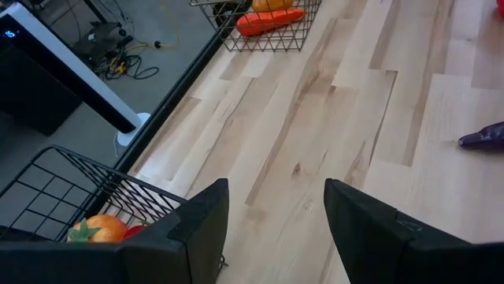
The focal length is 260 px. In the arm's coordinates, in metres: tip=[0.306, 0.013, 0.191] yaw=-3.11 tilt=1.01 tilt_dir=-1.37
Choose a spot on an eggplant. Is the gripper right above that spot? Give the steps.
Eggplant: pixel (487, 139)
Spot straight below the gripper: (317, 273)
Gap right in the picture ≈ 0.197 m
Gap up in the picture ≈ 0.114 m
Picture right, in the arm's axes = (cos(yaw), sin(yaw)) = (cos(-3.11), sin(-3.11)) = (-1.000, -0.032)
Picture up, in the arm's axes = (-sin(yaw), cos(yaw)) = (0.032, -1.000)
Move = gap right × picture right + gap up × picture up = 0.197 × (-1.000, -0.032) + 0.114 × (0.032, -1.000) = (-0.193, -0.120) m
New position = tip + move = (0.306, 0.013) + (-0.193, -0.120) = (0.113, -0.107) m
Distance to move = √((-0.193)² + (-0.120)²) = 0.227 m
Lined up (within 0.02 m)? 0.227 ≥ 0.02, so no
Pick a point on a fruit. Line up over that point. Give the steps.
Fruit: pixel (102, 229)
Spot straight below the gripper: (317, 273)
Gap right in the picture ≈ -0.247 m
Gap up in the picture ≈ 0.053 m
Picture right, in the arm's axes = (cos(yaw), sin(yaw)) = (cos(-3.11), sin(-3.11)) = (-1.000, -0.032)
Picture up, in the arm's axes = (-sin(yaw), cos(yaw)) = (0.032, -1.000)
Move = gap right × picture right + gap up × picture up = -0.247 × (-1.000, -0.032) + 0.053 × (0.032, -1.000) = (0.249, -0.045) m
New position = tip + move = (0.306, 0.013) + (0.249, -0.045) = (0.555, -0.032) m
Distance to move = √(0.249² + (-0.045)²) = 0.253 m
Already lined up (within 0.02 m)? 0.253 ≥ 0.02, so no
